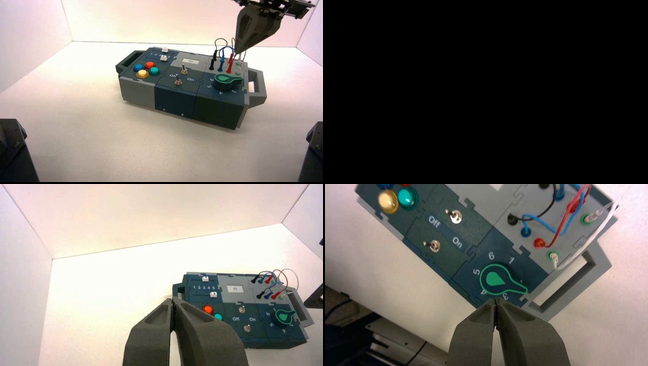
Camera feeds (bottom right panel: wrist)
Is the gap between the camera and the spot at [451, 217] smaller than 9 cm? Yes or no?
no
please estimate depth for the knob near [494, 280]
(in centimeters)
Maybe 21.0 cm.
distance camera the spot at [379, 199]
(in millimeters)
235 mm or so.
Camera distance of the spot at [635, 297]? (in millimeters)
Close to 274 mm.
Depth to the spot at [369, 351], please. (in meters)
Roughly 0.422 m.
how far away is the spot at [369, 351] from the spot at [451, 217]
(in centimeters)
Estimated: 43.0 cm.
